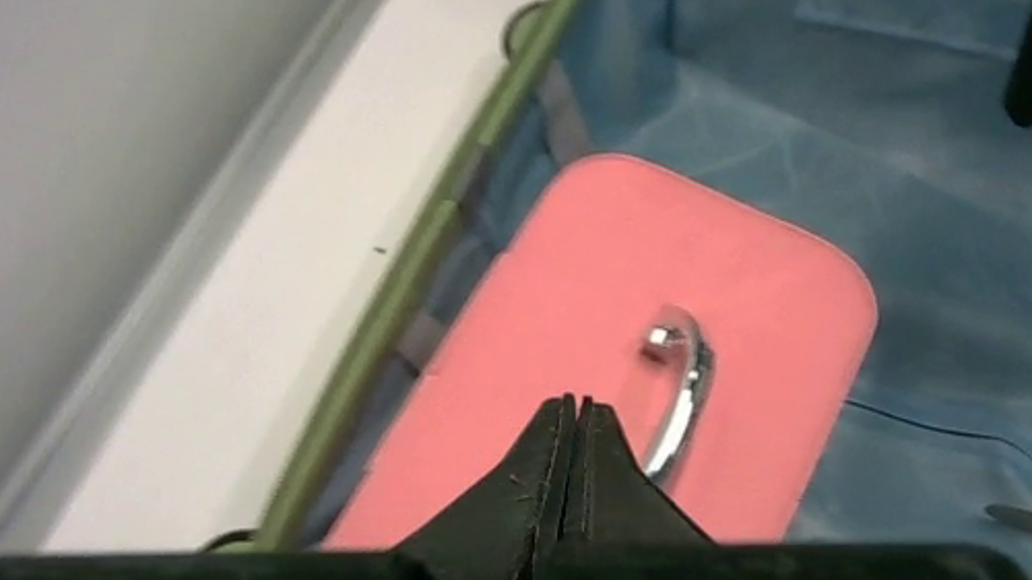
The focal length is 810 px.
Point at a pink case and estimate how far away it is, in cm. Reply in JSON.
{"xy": [752, 318], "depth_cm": 26.5}
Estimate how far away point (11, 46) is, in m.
0.39
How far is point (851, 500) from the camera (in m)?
0.40
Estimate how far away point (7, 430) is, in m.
0.43
